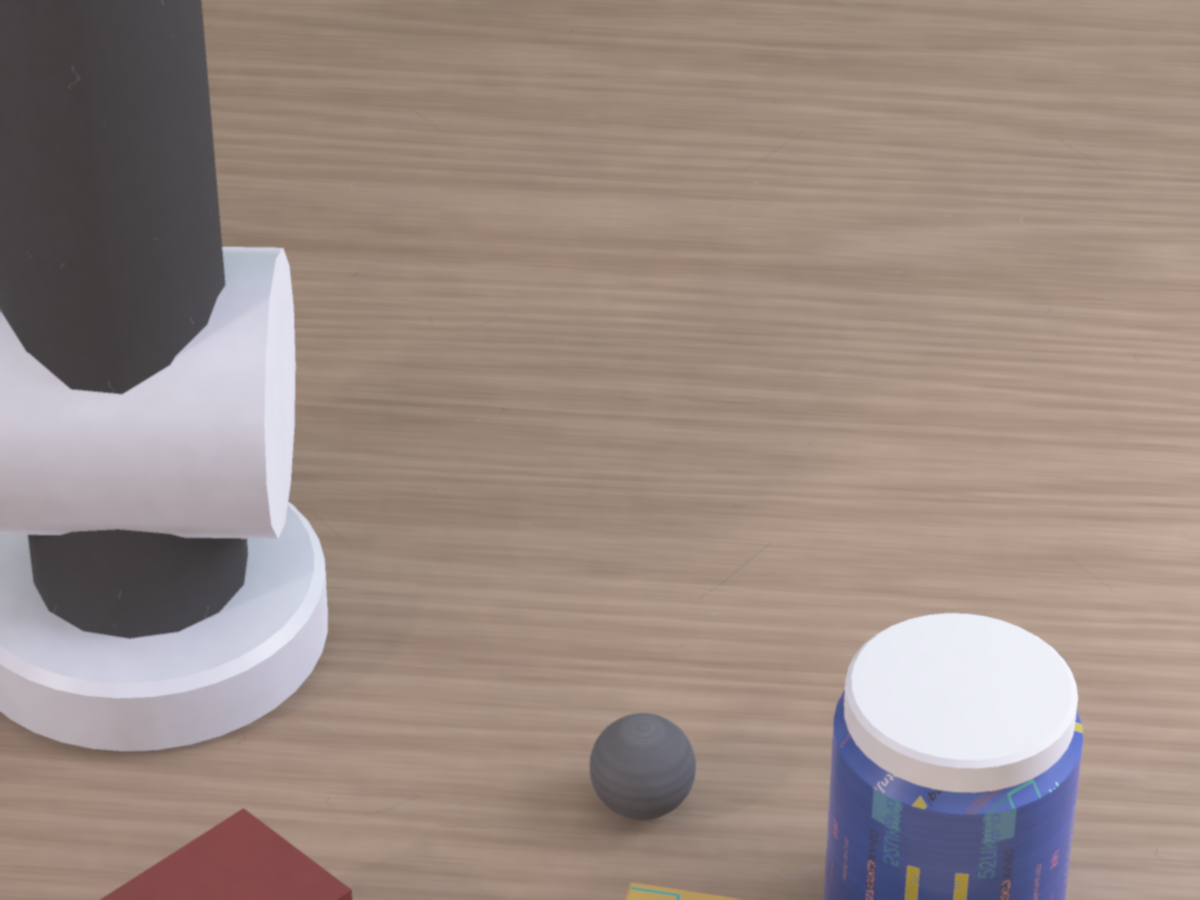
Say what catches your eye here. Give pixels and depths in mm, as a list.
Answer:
- ball (642, 766): 1361 mm

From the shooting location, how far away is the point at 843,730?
1.275 m

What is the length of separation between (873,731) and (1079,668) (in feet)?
0.739

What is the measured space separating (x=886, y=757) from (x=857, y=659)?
43 millimetres

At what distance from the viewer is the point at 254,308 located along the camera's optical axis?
1.348 metres

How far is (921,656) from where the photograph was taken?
1.280 metres

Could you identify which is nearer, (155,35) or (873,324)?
(155,35)

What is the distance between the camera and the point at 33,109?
1.259 meters

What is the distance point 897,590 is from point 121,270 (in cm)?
36.5

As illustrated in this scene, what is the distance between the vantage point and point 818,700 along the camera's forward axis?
1.440 meters

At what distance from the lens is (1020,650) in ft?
4.207

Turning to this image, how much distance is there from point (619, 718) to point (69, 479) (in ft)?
0.728

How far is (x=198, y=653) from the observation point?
1.408 m

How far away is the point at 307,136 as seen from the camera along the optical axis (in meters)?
1.754

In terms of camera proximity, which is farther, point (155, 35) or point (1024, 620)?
point (1024, 620)

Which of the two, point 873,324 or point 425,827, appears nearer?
point 425,827

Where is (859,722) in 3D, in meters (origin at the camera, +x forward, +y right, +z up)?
(1.256, 0.088, -0.093)

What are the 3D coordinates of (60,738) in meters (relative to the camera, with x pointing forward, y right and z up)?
(1.413, -0.206, -0.110)
